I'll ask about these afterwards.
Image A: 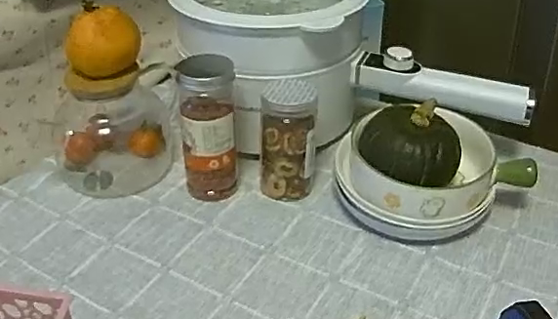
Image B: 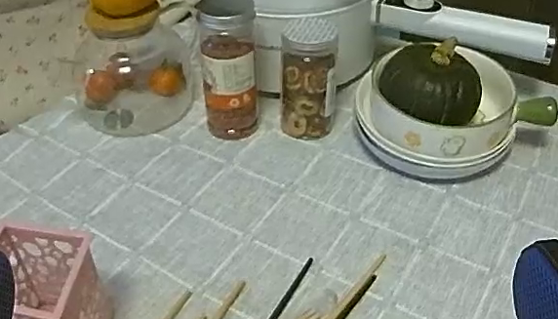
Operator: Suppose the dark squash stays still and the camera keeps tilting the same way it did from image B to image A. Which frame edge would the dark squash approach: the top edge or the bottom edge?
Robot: the bottom edge
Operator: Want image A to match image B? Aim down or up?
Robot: down
